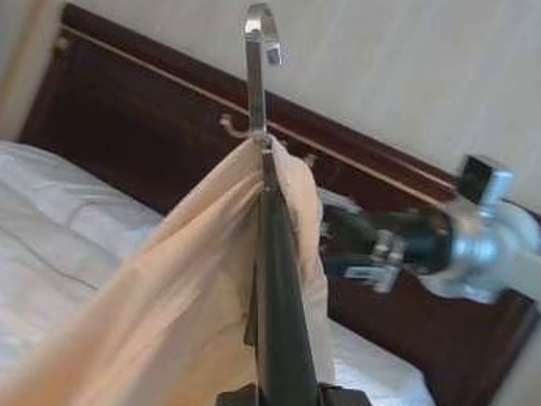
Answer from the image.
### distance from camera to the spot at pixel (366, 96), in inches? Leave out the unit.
75.7

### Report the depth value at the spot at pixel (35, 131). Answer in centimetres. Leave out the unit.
235.6

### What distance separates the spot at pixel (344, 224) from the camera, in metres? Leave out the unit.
0.562

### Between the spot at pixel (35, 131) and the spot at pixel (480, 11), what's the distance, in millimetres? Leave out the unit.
1611

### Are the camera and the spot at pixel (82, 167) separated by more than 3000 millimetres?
nope

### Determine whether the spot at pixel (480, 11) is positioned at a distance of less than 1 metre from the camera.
nope

